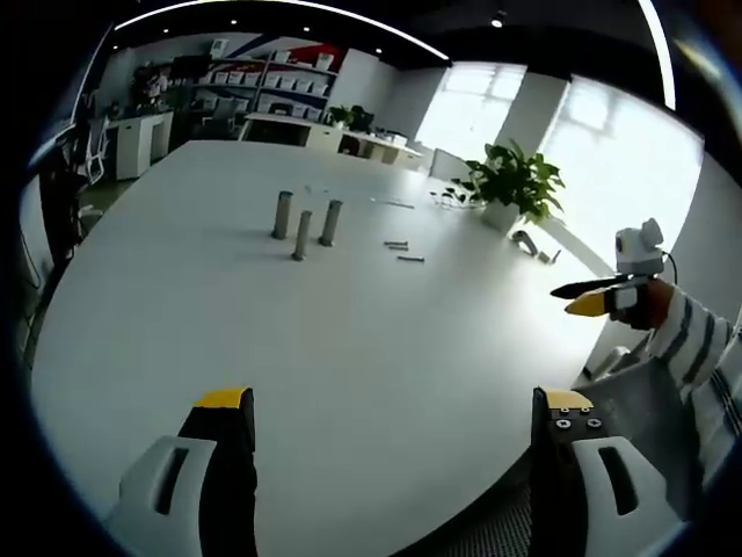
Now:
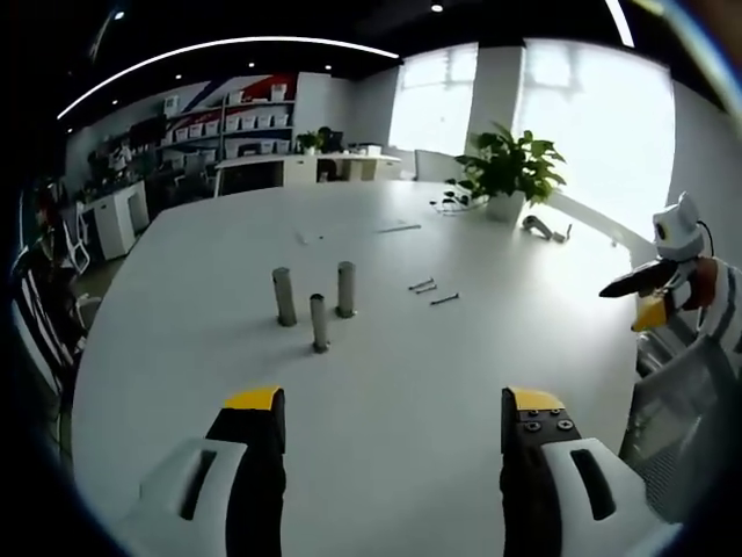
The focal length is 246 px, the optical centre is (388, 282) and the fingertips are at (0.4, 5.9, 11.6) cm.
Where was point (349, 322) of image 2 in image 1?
[326, 249]
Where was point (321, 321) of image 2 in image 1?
[305, 233]
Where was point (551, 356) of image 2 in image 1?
[497, 345]
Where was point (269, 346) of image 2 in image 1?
[256, 250]
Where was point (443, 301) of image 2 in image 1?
[409, 259]
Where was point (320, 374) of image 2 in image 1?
[290, 275]
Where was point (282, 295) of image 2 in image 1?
[281, 212]
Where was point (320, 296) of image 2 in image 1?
[309, 213]
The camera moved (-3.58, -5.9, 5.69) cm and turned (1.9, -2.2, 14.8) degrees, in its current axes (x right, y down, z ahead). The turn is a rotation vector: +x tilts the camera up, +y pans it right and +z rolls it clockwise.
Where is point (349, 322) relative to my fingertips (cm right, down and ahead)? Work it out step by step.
Match in image 1: (326, 249)
Lens distortion: small
With the camera's turn undone = (326, 249) rotated by (-1.9, 2.2, -14.8) degrees = (331, 273)
Shift in y = 273 - 322 = -49 px
Pixels from centre = 273 - 282 = -9 px
Depth = (focal length · move down - pixels from centre · move ahead) / shift = (246 · (-5.9) - (-9) · 5.69) / (-49) = (-1451.4 - (-51.21)) / (-49) = -1400.19 / (-49) = 28.6 cm
Right of the camera = (x - centre x) · depth / focal length = (349 - 388) · 28.6 / 246 = -4.5 cm
Down from the camera = (y - centre y) · depth / focal length = (322 - 282) · 28.6 / 246 = 4.7 cm
From the fingertips = (right, down, depth) - fingertips = (-4.5, 4.7, 28.6) - (0.4, 5.9, 11.6) = (-4.9, -1.2, 17.0) cm
If I closed now, would that point be between the fingertips? no
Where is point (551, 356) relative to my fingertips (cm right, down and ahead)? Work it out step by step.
Match in image 1: (497, 345)
Lens distortion: too large to triangulate
Depth by eye ≈ 25.9 cm
Right of the camera ≈ 21.3 cm
Down from the camera ≈ 9.7 cm
From the fingertips = (right, down, depth) - fingertips = (21.3, 9.7, 25.9) - (0.4, 5.9, 11.6) = (20.9, 3.8, 14.3) cm
If I closed now, would that point be between the fingertips? no
